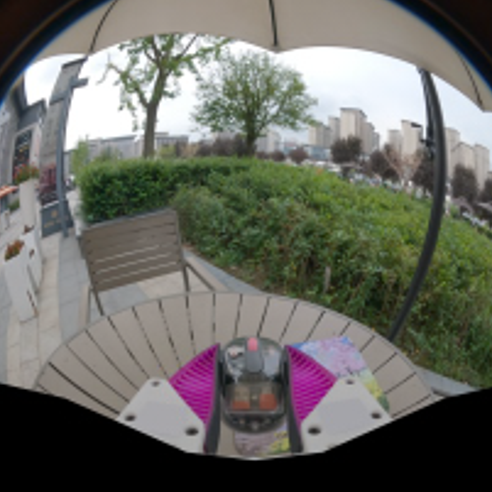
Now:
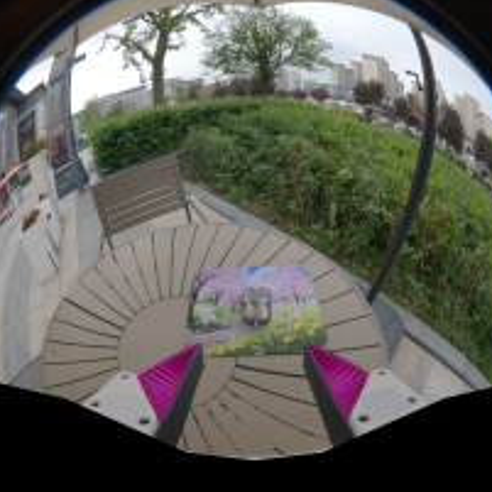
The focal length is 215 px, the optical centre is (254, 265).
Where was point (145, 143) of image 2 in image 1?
[133, 196]
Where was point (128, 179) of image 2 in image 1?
[122, 230]
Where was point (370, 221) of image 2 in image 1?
[368, 282]
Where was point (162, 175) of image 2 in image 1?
[160, 230]
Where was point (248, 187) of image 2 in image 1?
[237, 251]
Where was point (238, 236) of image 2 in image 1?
[267, 307]
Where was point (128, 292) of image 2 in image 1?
[137, 373]
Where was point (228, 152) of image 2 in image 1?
[219, 214]
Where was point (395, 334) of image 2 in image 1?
hidden
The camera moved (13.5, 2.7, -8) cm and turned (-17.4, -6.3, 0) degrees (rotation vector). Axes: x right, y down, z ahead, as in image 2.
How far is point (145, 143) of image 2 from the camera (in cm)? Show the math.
Same point in image 1: (133, 196)
Lens distortion: too large to triangulate
Depth ≈ 263.3 cm
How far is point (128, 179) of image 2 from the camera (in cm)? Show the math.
Same point in image 1: (122, 230)
Lens distortion: too large to triangulate
Depth ≈ 89.0 cm
